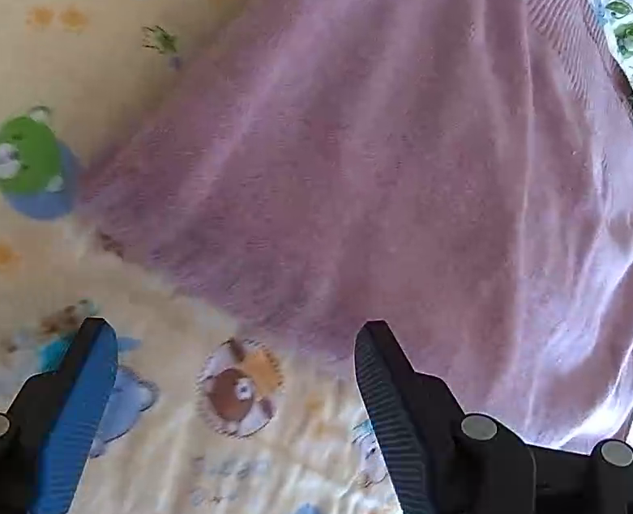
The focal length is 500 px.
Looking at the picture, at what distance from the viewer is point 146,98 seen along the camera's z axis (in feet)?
0.41

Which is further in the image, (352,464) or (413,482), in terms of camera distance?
(352,464)

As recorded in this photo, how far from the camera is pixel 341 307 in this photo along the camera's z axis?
0.546 feet

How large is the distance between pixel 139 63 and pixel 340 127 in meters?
0.07

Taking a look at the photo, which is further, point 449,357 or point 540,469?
point 449,357

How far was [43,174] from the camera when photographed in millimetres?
108

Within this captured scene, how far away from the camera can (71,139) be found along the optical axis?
0.11 metres

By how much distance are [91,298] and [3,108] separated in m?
0.05

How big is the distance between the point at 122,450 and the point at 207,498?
0.03 meters

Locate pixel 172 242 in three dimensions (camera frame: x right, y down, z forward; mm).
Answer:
(-39, -4, 129)

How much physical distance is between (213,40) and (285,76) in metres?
0.03

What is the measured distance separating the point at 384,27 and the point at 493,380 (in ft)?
0.54

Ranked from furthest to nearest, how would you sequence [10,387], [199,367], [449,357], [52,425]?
[449,357]
[199,367]
[10,387]
[52,425]

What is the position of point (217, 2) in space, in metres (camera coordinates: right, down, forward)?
(-0.029, -0.080, 0.139)

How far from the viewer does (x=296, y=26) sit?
0.14m

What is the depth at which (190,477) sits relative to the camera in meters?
0.14

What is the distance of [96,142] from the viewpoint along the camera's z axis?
0.383 feet

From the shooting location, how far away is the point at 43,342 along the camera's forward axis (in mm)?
109

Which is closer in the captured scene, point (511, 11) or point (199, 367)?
point (199, 367)

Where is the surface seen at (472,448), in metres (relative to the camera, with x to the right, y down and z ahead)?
(0.027, 0.032, 0.076)

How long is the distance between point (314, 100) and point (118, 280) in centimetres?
8.6

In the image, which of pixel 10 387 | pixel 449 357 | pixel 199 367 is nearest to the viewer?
pixel 10 387

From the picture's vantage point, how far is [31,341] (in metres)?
0.11
